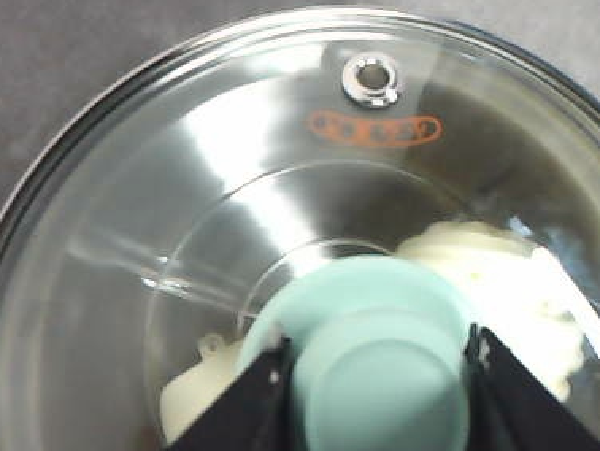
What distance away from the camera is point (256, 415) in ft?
0.319

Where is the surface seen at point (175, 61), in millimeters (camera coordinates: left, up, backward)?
(26, 34, -151)

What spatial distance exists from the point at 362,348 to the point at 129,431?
0.091 m

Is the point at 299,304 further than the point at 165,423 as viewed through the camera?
No

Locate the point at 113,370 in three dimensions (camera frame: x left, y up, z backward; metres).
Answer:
(0.042, -0.033, -0.174)

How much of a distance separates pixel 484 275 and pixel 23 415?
0.106 metres

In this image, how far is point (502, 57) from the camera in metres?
0.154

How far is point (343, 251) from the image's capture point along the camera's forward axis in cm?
19.1

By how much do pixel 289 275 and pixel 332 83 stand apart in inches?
2.18

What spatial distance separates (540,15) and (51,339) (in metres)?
0.241

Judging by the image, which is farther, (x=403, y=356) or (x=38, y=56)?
(x=38, y=56)

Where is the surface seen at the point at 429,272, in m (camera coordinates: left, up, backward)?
(-0.021, -0.008, -0.118)

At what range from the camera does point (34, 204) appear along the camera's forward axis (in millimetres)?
151

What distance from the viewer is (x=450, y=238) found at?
18.2cm

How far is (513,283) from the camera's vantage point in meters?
0.173

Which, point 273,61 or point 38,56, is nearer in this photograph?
point 273,61

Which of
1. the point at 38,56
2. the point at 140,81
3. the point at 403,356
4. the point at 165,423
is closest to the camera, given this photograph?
the point at 403,356

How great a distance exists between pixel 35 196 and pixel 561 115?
0.371ft

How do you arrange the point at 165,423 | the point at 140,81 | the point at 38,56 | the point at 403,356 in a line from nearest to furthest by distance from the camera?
the point at 403,356 → the point at 140,81 → the point at 165,423 → the point at 38,56

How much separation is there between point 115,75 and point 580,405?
0.219 metres

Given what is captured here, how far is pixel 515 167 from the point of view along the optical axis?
16.9cm

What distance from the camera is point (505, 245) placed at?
6.94 inches

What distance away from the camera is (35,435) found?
0.158 m
